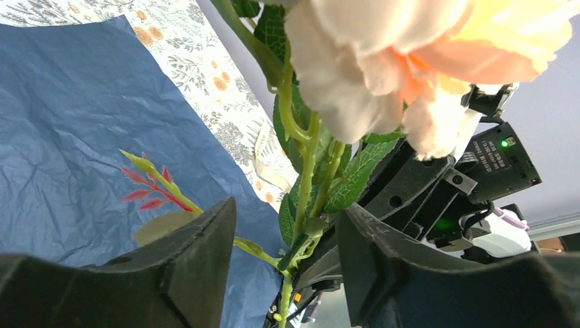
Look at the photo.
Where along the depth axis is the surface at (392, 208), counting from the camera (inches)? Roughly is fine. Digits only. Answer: 7
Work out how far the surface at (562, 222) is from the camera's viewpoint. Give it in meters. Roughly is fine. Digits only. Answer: 0.65
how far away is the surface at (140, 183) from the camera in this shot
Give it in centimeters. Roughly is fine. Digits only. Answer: 42
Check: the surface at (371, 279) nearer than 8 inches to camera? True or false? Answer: true
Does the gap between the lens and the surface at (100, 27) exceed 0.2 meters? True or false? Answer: true
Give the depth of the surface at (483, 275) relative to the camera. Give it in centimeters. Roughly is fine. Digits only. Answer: 4
